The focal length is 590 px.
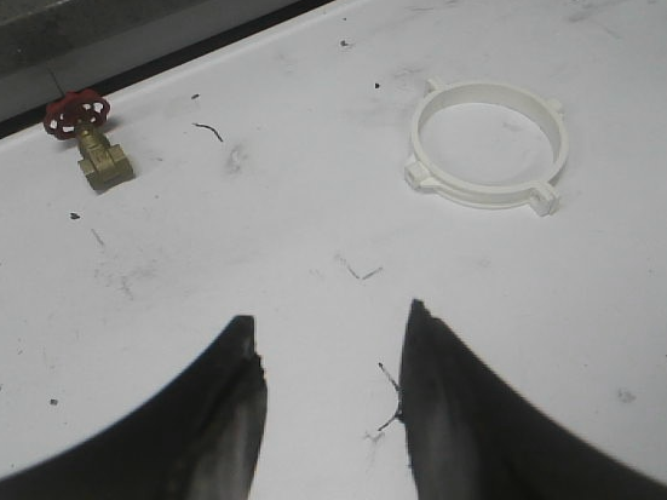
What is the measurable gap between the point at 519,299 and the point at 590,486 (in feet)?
1.138

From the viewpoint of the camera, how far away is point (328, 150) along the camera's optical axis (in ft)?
1.569

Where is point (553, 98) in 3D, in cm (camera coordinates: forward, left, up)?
(50.0, -18.7, 12.9)

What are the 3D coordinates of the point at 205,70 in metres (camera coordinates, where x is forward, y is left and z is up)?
(0.534, 0.116, 0.163)

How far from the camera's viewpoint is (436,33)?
1.809 ft

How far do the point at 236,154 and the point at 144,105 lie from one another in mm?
102

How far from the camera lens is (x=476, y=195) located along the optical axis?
435mm

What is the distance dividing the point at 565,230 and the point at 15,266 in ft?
1.296

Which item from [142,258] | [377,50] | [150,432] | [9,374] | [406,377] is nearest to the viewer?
[150,432]

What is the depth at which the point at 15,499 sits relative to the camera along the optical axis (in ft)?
0.203

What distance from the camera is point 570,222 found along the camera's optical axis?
17.01 inches

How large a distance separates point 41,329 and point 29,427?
65mm

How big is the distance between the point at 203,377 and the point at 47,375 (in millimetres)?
338

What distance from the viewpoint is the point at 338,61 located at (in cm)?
53.6

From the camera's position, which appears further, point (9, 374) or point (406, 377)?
point (9, 374)

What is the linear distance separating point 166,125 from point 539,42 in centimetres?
34.3

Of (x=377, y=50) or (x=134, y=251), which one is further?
(x=377, y=50)

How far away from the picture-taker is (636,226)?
1.401 ft

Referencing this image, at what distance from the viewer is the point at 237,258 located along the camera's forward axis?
42.6 cm

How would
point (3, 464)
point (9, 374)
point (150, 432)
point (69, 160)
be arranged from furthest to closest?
point (69, 160) > point (9, 374) > point (3, 464) > point (150, 432)

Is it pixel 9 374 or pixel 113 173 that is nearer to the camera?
pixel 9 374

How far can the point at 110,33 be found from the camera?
48.1cm

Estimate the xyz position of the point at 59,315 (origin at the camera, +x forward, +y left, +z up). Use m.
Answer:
(0.407, 0.184, -0.044)
